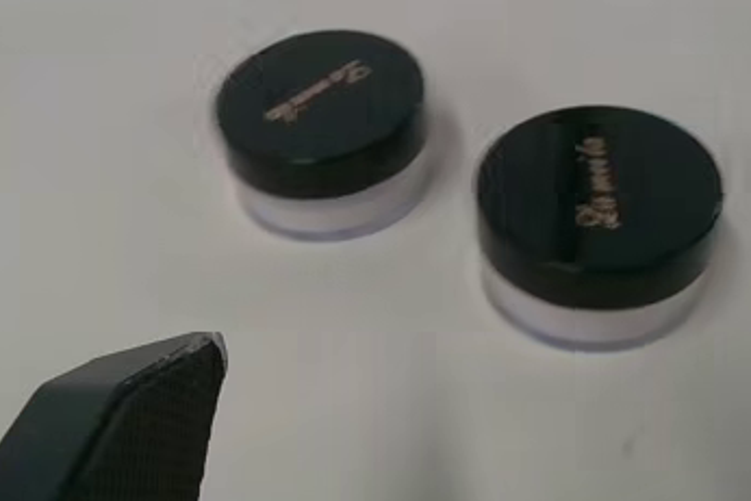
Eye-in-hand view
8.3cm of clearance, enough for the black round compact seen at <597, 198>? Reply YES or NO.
YES
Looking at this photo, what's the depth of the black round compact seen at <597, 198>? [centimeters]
17.5
